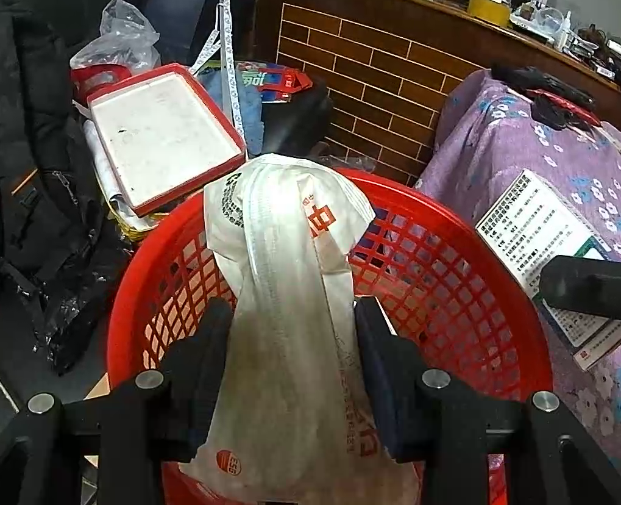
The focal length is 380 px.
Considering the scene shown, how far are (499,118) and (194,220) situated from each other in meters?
0.455

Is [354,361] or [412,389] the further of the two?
[354,361]

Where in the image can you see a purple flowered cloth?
[619, 390]

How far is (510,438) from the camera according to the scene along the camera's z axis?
6.8cm

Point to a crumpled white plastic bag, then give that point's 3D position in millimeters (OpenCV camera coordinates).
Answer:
(296,323), at (-4, 19, 98)

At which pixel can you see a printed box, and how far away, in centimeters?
(543, 232), 12.2 centimeters

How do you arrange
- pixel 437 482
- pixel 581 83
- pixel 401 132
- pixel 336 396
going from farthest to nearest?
pixel 401 132
pixel 581 83
pixel 336 396
pixel 437 482

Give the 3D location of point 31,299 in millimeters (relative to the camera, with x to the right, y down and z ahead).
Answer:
(-446, 90, 481)

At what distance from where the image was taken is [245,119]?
0.763m

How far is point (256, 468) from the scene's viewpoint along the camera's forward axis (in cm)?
9.2

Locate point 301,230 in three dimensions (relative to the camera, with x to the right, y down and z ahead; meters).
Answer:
(-0.003, -0.006, 0.107)

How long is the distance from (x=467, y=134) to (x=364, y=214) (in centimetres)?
47.0

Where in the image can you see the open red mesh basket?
[454, 268]

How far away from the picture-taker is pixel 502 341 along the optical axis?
19.1cm

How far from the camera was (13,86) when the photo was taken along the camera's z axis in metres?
0.374

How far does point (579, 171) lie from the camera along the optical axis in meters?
0.394

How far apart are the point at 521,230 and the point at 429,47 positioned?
0.843m

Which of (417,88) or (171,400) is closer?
(171,400)

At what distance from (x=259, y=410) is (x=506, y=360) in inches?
6.03

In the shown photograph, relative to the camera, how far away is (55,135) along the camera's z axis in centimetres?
47.0

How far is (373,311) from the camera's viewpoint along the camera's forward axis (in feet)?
0.363
